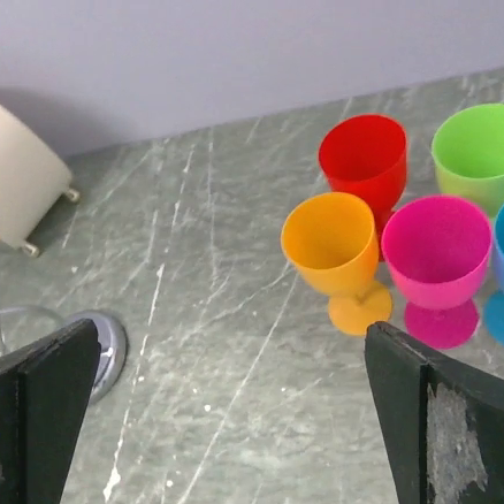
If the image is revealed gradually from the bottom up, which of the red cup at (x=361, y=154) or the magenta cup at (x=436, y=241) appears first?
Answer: the magenta cup
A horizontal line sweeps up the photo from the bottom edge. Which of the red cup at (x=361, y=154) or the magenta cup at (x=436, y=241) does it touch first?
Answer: the magenta cup
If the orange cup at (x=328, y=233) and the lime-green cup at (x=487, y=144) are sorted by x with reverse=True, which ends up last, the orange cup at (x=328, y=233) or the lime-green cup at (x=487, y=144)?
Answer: the orange cup
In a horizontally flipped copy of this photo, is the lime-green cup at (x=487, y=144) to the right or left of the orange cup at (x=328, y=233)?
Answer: left
